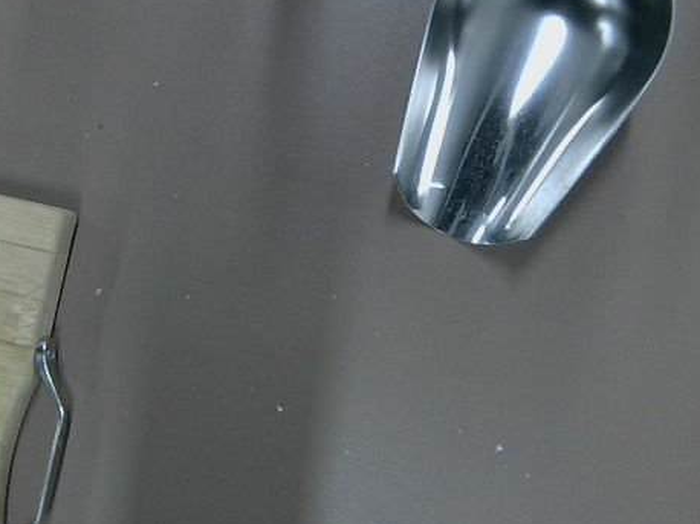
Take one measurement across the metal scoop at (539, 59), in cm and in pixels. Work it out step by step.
Physical span ≈ 9.4 cm
Opposite edges: (430, 23), (640, 93)
Span in pixels = √((640 − 430)² + (93 − 23)²) = 221 px
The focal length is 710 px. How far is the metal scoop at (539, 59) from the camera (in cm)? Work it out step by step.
Depth = focal length × physical span / span in pixels = 710 × 9.4 / 221 = 30.2 cm
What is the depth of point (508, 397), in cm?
32.2
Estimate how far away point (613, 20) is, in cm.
28.7
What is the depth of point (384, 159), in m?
0.33
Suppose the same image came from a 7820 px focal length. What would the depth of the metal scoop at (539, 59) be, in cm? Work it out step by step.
Depth = focal length × physical span / span in pixels = 7820 × 9.4 / 221 = 332.6 cm
